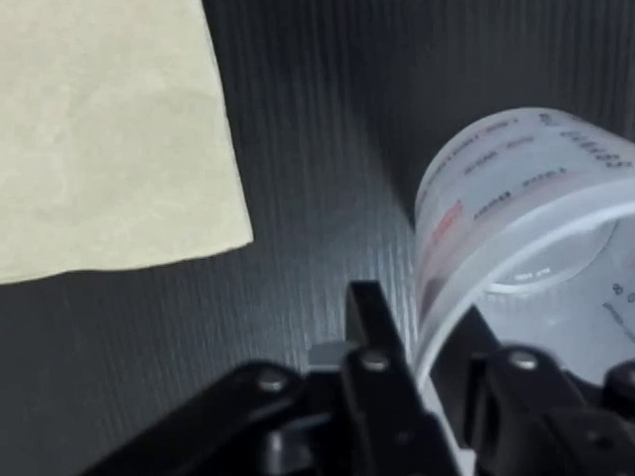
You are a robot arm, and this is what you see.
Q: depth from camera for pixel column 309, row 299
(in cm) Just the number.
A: 25.2
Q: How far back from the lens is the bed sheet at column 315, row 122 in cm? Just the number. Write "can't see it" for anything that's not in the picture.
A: can't see it
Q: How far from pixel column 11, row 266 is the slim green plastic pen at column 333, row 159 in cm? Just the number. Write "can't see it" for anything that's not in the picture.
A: can't see it
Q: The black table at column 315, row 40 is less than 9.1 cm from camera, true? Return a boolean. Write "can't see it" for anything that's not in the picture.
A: False
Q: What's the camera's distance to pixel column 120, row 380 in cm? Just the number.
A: 26.7
